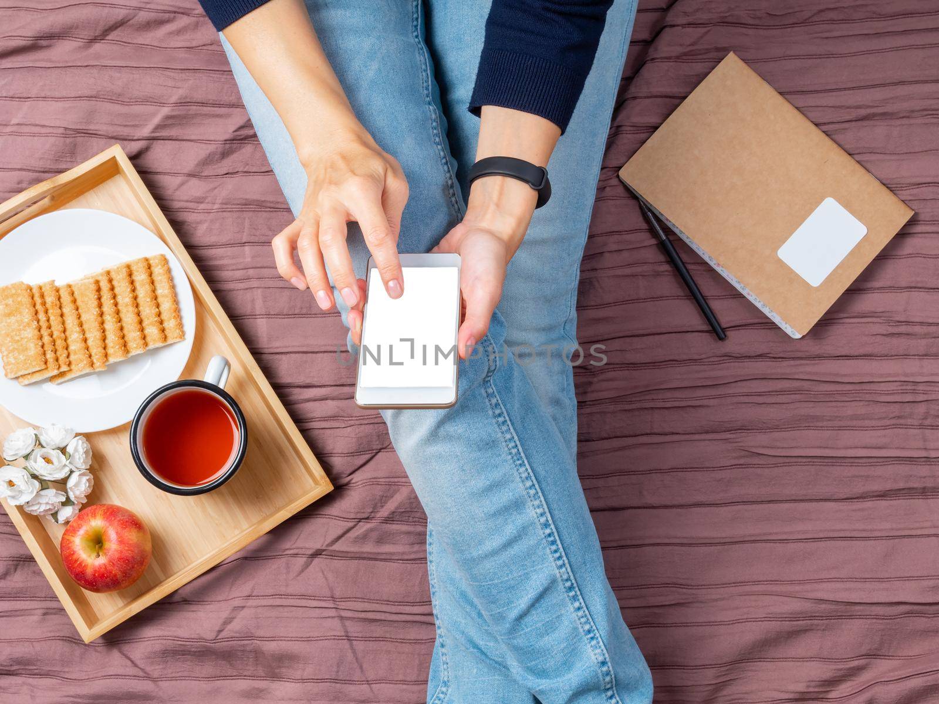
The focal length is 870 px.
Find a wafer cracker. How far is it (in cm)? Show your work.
Pixel: (45, 340)
Edge pixels: (40, 284), (42, 378)
Apparent span = √((42 − 40)² + (378 − 284)²) = 94 px
True span ≈ 7.5 cm
Depth = focal length × true span / apparent span = 870 × 7.5 / 94 = 69.4 cm
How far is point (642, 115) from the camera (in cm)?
81.4
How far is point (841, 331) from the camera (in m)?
0.798
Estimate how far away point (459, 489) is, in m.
0.646
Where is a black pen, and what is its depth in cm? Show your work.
Pixel: (682, 271)
Edge pixels: (638, 198), (725, 339)
Apparent span = √((725 − 638)² + (339 − 198)²) = 166 px
True span ≈ 15.2 cm
Depth = focal length × true span / apparent span = 870 × 15.2 / 166 = 79.7 cm
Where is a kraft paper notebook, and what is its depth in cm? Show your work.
Pixel: (763, 197)
Edge pixels: (674, 112), (857, 276)
Apparent span = √((857 − 674)² + (276 − 112)²) = 246 px
True span ≈ 22.4 cm
Depth = focal length × true span / apparent span = 870 × 22.4 / 246 = 79.2 cm
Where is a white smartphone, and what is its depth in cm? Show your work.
Pixel: (411, 335)
Edge pixels: (397, 406), (428, 254)
Apparent span = √((428 − 397)² + (406 − 254)²) = 155 px
True span ≈ 10.3 cm
Depth = focal length × true span / apparent span = 870 × 10.3 / 155 = 57.8 cm
